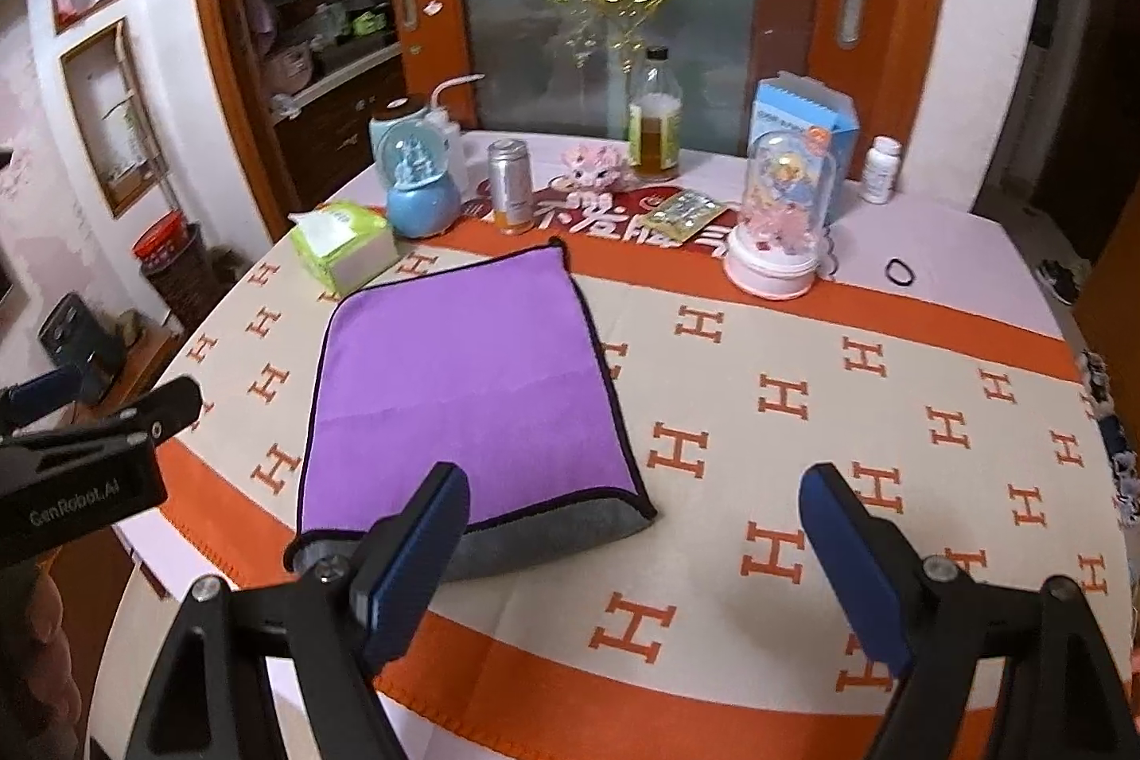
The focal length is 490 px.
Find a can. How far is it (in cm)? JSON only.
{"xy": [506, 159], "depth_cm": 53.2}
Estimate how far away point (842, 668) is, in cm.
25.8
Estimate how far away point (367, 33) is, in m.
1.413
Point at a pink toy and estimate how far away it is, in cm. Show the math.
Pixel: (594, 173)
Endpoints: (564, 175), (623, 178)
Size in the image = sqrt((623 - 564)**2 + (178 - 175)**2) = 59 px
True size ~ 7.8 cm
Depth = focal length * true size / size in the image = 490 * 7.8 / 59 = 64.8 cm
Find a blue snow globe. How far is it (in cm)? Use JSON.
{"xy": [422, 202], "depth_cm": 55.6}
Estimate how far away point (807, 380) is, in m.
0.441
